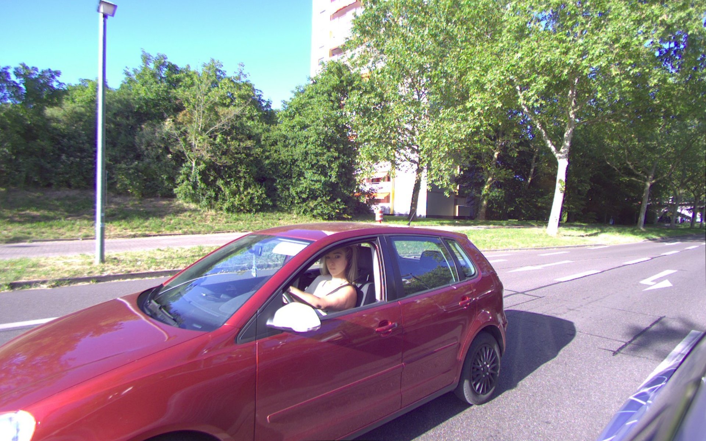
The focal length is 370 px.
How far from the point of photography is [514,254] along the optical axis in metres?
14.8

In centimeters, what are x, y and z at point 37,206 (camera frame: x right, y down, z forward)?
(-1334, -39, 1565)

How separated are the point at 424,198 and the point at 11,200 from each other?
124 feet

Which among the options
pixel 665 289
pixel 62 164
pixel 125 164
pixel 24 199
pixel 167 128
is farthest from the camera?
pixel 167 128

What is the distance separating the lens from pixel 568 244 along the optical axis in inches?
760

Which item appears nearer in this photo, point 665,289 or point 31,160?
point 665,289

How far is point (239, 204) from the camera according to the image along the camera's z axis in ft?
65.6

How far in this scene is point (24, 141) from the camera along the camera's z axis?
16254 mm

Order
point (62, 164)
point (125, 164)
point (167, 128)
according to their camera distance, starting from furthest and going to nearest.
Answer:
1. point (167, 128)
2. point (125, 164)
3. point (62, 164)

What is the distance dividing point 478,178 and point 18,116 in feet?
125

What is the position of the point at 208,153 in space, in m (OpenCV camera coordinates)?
(-7.23, -3.14, 18.90)

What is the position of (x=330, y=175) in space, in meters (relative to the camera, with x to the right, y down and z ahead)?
(-1.15, -2.56, 23.47)

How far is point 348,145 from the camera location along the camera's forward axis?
1132 inches

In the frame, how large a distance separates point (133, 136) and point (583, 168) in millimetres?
44934

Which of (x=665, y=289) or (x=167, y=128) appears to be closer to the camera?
(x=665, y=289)

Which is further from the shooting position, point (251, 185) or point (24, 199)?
point (251, 185)

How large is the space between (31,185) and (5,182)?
127cm

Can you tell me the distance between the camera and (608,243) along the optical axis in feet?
68.6

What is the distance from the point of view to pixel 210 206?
19368mm

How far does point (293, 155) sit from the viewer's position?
22327 millimetres

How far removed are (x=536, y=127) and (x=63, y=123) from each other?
30924 mm

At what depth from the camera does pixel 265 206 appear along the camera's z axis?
21.1m

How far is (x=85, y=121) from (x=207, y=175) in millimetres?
7463
